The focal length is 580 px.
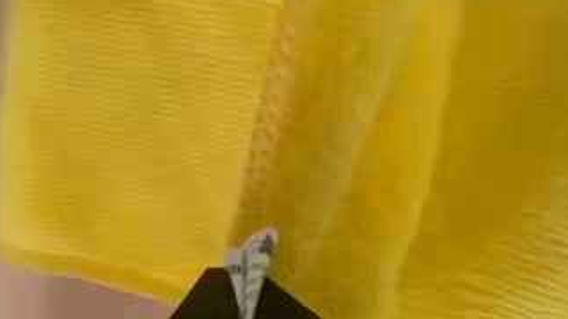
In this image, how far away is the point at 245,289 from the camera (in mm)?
98

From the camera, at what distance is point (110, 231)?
0.166m

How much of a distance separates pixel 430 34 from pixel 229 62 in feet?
0.159

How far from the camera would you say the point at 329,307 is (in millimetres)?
142

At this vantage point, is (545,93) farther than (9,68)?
No

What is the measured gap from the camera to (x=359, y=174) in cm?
14.3

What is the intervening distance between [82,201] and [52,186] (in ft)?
0.036

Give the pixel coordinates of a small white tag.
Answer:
(252, 257)

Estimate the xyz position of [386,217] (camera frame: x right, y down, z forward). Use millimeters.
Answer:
(24, 14, 145)

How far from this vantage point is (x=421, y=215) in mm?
146

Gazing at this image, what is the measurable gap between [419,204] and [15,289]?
143 millimetres

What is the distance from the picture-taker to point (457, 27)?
0.142 meters

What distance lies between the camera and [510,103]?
0.140m

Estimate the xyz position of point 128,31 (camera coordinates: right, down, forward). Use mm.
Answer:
(-43, -36, 158)

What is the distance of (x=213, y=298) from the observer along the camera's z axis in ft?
0.314

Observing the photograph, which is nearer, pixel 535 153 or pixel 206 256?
pixel 535 153

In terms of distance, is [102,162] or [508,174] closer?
[508,174]

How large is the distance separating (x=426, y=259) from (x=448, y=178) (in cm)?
2.0
